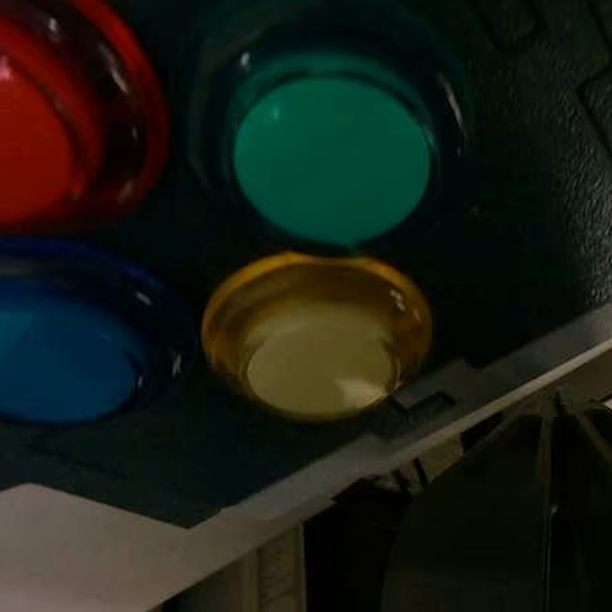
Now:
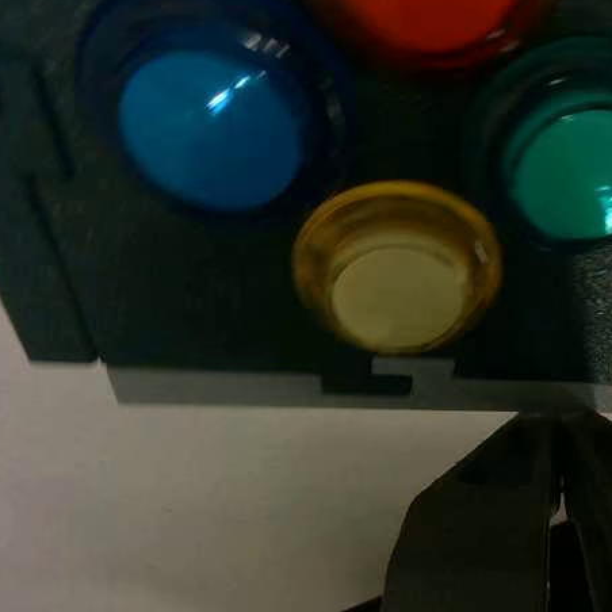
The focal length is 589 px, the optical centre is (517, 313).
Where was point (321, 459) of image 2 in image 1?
hidden
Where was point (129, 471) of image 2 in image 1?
out of view
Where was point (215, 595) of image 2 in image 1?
[42, 564]
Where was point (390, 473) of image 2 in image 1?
hidden
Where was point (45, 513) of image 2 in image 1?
out of view
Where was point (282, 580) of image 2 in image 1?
[117, 538]
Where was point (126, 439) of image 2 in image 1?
out of view
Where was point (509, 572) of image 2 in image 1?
on the gripper
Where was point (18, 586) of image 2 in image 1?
out of view
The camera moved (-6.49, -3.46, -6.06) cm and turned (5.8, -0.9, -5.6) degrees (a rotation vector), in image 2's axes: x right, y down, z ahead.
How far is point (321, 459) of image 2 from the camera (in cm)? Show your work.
Match in image 1: hidden, so can't triangulate
Depth by eye ≈ 26.7 cm
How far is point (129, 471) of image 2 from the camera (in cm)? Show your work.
Match in image 1: out of view, so can't triangulate
Depth by eye ≈ 25.2 cm
